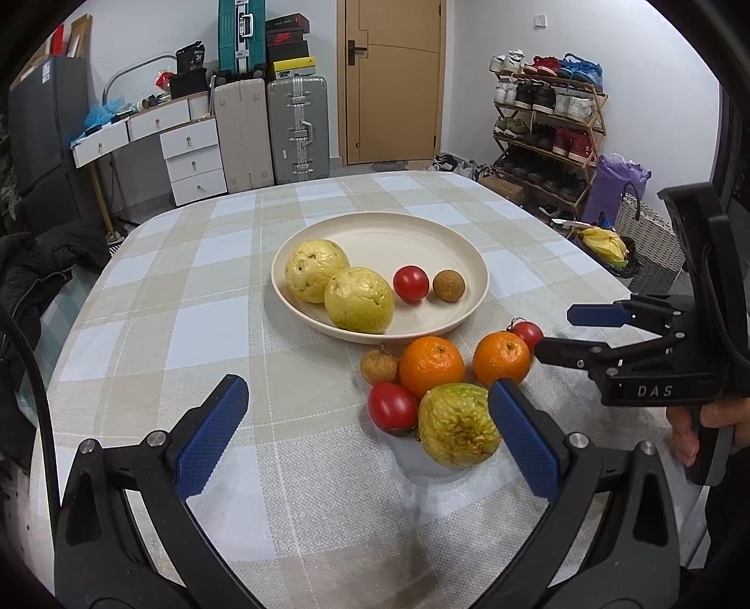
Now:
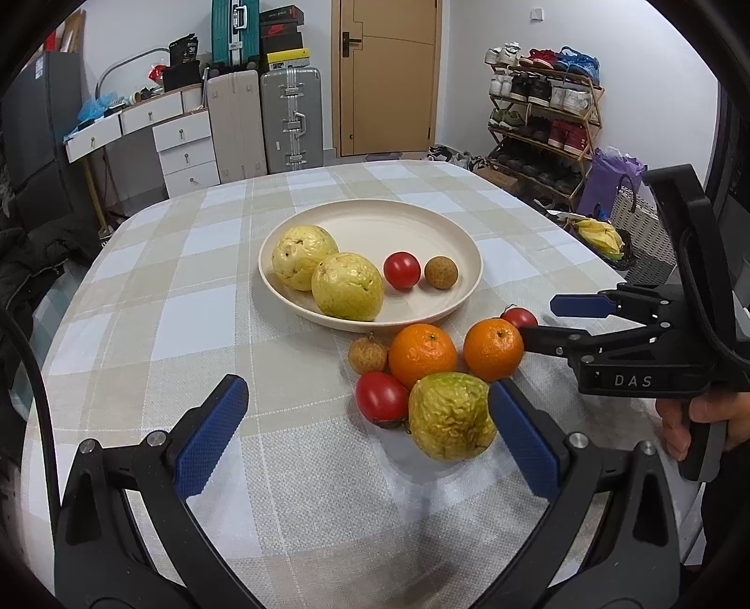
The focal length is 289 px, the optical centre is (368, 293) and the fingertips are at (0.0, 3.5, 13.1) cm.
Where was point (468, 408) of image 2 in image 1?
[475, 417]
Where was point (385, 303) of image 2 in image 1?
[395, 316]
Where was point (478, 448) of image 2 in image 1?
[484, 454]
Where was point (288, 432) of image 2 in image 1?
[303, 440]
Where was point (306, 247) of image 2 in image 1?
[319, 261]
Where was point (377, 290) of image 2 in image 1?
[388, 304]
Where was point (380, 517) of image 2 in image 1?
[391, 520]
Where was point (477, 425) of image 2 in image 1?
[484, 433]
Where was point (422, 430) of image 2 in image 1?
[431, 438]
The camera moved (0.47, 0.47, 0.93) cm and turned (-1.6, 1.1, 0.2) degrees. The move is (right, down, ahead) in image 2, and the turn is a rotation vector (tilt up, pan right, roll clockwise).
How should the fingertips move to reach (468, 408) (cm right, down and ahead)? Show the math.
Match in image 1: (475, 417)
Lens distortion: too large to triangulate
Depth: about 14.1 cm
Right of the camera: about 5.4 cm
Down from the camera: about 6.2 cm
From the fingertips = (right, down, depth) - fingertips = (5.4, 6.2, 14.1) - (0.0, 3.5, 13.1) = (5.4, 2.7, 1.0) cm
Is that point where the fingertips would close? no
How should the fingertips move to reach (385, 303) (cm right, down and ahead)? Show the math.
Match in image 1: (395, 316)
Lens distortion: small
Without the rotation = (395, 316) rotated by (1.6, -1.1, -0.2) degrees = (389, 308)
Shift in y = 308 - 303 = 5 px, too small to triangulate
Depth: about 27.3 cm
Right of the camera = (x - centre x) * depth / focal length = (385 - 368) * 27.3 / 289 = 1.6 cm
Down from the camera = (y - centre y) * depth / focal length = (303 - 293) * 27.3 / 289 = 0.9 cm
From the fingertips = (right, down, depth) - fingertips = (1.6, 0.9, 27.3) - (0.0, 3.5, 13.1) = (1.6, -2.6, 14.2) cm
Is that point where the fingertips would close? no
